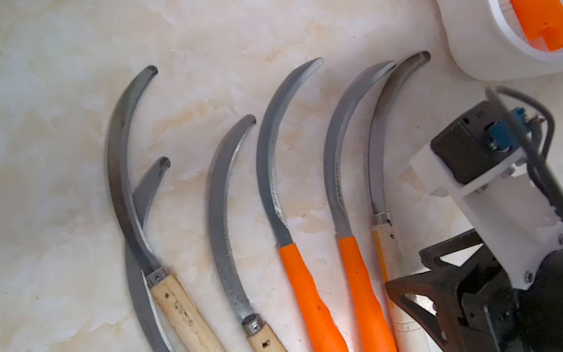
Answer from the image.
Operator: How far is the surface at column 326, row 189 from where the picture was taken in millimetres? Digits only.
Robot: 313
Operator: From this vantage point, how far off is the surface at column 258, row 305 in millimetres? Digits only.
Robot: 281
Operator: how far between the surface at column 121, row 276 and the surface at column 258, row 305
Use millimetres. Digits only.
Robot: 111
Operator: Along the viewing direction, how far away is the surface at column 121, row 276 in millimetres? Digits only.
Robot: 257
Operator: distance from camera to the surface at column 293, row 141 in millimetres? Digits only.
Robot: 316
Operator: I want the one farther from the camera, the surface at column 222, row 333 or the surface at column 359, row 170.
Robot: surface at column 359, row 170
